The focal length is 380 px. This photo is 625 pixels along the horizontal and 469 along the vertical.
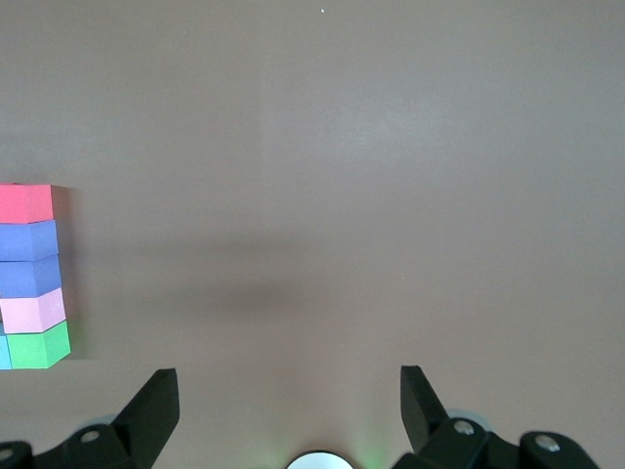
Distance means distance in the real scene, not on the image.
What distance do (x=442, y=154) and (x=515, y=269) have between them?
0.772 ft

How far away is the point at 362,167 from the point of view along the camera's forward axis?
2.052 ft

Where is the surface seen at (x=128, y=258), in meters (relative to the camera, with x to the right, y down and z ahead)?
(-0.325, 0.039, 0.655)

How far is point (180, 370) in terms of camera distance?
688mm

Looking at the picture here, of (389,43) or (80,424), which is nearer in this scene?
(389,43)

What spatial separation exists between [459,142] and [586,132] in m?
0.207

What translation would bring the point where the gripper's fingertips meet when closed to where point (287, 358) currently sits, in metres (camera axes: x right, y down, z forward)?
(-0.038, 0.160, 0.517)

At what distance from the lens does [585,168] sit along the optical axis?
0.619m

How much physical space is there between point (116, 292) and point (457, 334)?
60.9 cm

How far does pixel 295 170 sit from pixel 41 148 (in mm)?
427

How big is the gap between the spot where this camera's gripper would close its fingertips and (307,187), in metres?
0.489

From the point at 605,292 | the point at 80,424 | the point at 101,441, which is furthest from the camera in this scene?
the point at 80,424

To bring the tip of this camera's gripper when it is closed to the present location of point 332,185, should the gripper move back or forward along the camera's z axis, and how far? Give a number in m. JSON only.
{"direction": "forward", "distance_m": 0.467}

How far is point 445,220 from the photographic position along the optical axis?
63.8cm

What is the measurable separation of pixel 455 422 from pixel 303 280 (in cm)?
55.4

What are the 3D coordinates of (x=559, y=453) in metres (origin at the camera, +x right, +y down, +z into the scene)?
(0.060, 0.053, 0.091)

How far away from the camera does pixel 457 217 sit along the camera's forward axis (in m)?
0.636

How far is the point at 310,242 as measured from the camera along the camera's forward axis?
647mm

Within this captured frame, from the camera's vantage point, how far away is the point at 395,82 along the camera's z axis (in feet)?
1.980

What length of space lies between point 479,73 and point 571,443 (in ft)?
2.047

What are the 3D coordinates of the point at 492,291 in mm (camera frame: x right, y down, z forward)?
(310, 97, 656)

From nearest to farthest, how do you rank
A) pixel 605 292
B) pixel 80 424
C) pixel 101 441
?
pixel 101 441, pixel 605 292, pixel 80 424

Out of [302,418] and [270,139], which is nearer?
[270,139]

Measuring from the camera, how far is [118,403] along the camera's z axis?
27.57 inches

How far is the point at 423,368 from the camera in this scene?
68.0cm

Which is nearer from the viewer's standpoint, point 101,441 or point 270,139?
point 101,441

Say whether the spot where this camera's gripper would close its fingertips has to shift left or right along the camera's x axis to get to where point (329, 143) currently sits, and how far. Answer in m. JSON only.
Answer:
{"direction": "right", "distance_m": 0.035}
